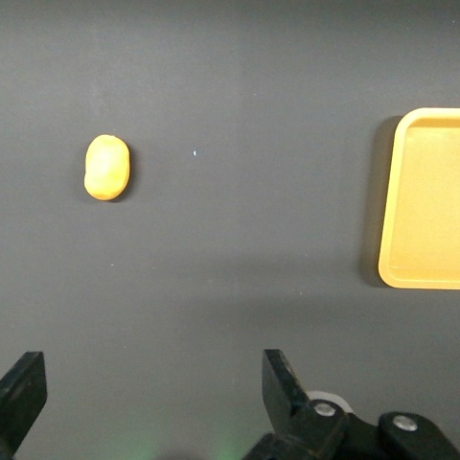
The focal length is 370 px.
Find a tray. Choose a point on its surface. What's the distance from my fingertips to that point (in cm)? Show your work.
Where the fingertips would meet: pixel (155, 374), depth ~ 16.4 cm
Tray: pixel (434, 277), depth ~ 57.2 cm
Ahead = object depth - fingertip depth = 57.2 - 16.4 = 40.8 cm
Right of the fingertips ~ 40.9 cm
Down from the fingertips ~ 0.5 cm
Straight-line distance = sqrt(ahead**2 + right**2 + down**2) = sqrt(40.8**2 + 40.9**2 + 0.5**2) = 57.8 cm
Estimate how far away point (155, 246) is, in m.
0.59
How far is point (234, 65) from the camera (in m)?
0.54
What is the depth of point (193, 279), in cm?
60.1
